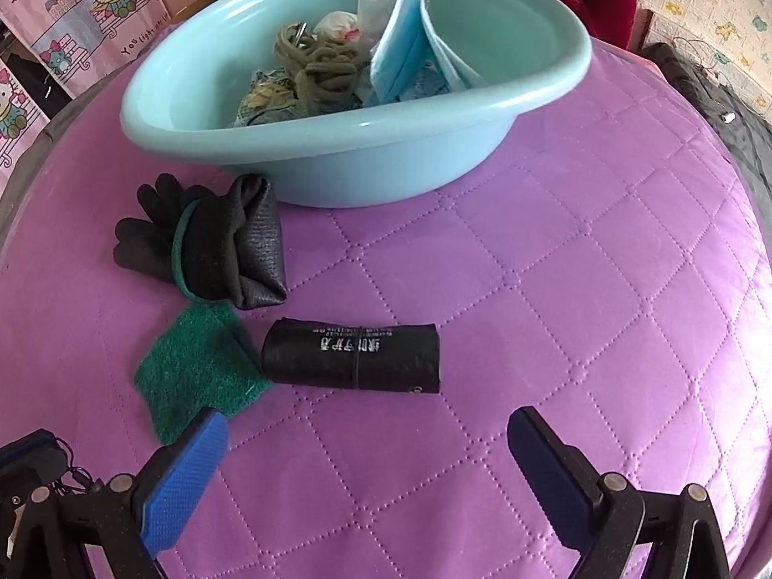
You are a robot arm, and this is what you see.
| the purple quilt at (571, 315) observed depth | 15.2 cm |
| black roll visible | yes |
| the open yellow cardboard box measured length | not in view |
